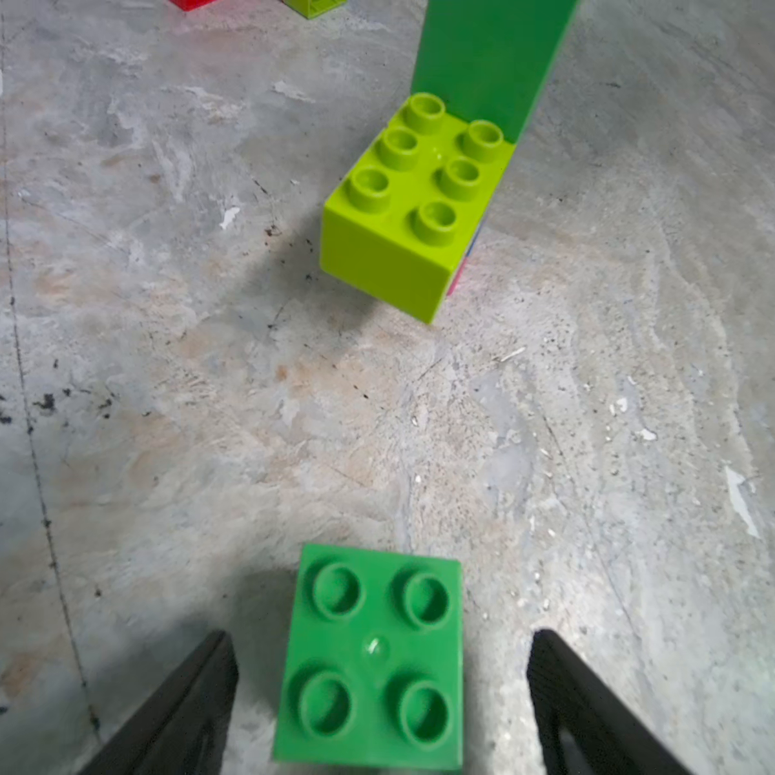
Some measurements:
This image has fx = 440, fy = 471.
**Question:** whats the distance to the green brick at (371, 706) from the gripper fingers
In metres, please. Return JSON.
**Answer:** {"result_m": 0.023}

